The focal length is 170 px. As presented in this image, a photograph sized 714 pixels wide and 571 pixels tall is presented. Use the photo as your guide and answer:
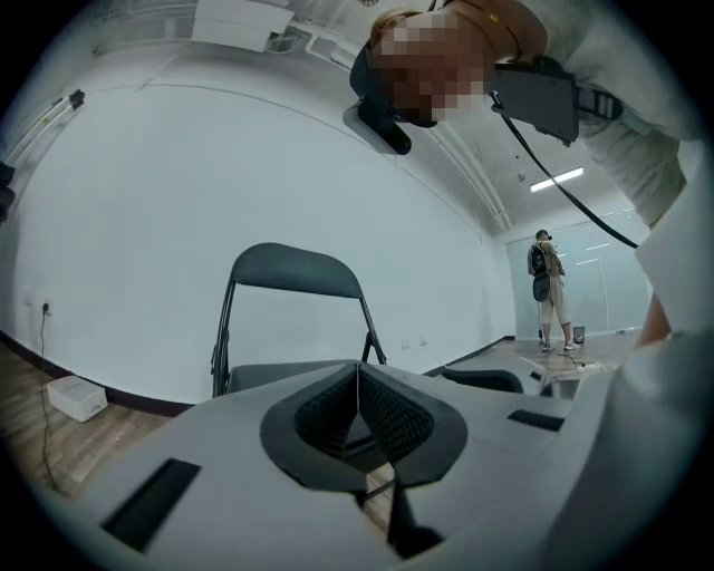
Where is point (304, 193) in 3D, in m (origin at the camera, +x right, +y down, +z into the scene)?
(-0.309, -0.527, 0.894)

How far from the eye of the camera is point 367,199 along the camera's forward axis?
3.847ft

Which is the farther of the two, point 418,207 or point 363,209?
point 418,207

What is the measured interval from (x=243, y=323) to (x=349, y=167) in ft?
4.034

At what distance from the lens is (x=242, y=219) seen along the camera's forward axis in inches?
27.41

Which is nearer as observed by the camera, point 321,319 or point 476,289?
point 321,319

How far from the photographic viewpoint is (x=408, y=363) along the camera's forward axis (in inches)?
46.30

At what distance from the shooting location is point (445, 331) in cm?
154.2

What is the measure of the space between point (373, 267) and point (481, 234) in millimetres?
2942

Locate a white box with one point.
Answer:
[77,396]

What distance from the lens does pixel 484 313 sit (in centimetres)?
234.4

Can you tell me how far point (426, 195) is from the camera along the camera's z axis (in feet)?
5.601

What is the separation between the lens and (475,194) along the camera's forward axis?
9.555 feet

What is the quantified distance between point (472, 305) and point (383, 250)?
1.719 meters

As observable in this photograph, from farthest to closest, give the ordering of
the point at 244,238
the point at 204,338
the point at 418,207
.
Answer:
the point at 418,207 > the point at 244,238 > the point at 204,338

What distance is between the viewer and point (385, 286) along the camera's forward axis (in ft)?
3.773

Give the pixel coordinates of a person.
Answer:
(548, 291)

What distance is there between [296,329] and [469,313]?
2.114 m

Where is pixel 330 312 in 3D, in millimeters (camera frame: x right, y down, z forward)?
(-140, 159, 889)
